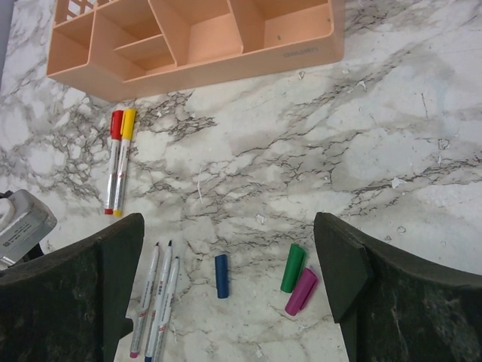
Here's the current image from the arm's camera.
### From the gripper's fingertips, is the blue cap at [221, 259] farther than 100 mm away in a straight line? Return a boolean.
True

### Horizontally in the photo, is the path from the blue cap at [221, 259] to the red cap at [116, 121] to the right or to the left?
left

### Euclidean distance to the gripper's fingertips: which is larger, that of the yellow cap at [129, 113] or that of the magenta cap at [305, 286]? Name the object.
yellow cap

### Pretend the robot grabs the green cap at [295, 262] and brings it to the yellow cap at [129, 113]. Does the gripper carry it left or right in the frame?
left

### If the gripper moves 100 mm forward, will its fingertips overshoot the red cap at [116, 121]? Return a boolean.
False

### which direction in depth does the yellow cap at [129, 113] travel to get to the green cap at [295, 262]: farther from the camera or closer to it?
closer

### In the camera image, is the red cap at [116, 121] up or down from the magenta cap at [305, 286]?
up

### Considering only the image's vertical axis, to reach the green cap at [295, 262], which way does the yellow cap at [129, 113] need to move?
down

